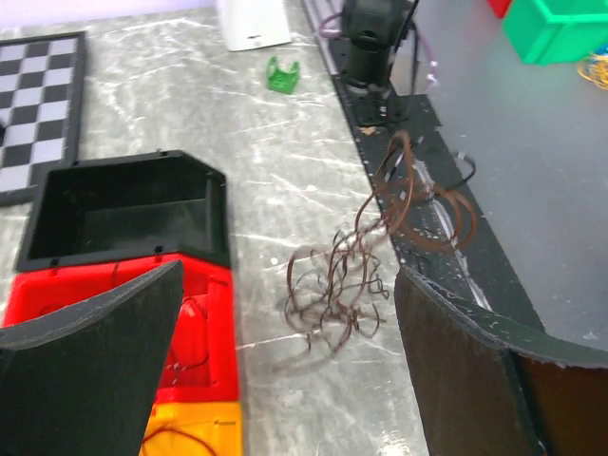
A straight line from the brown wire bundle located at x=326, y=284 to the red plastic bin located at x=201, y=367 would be fifteen centimetres long.
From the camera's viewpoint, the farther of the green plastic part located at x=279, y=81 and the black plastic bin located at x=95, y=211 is the green plastic part.
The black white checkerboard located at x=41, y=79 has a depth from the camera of fifty-two centimetres.
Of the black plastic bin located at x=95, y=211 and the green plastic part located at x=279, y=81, the black plastic bin is taller.
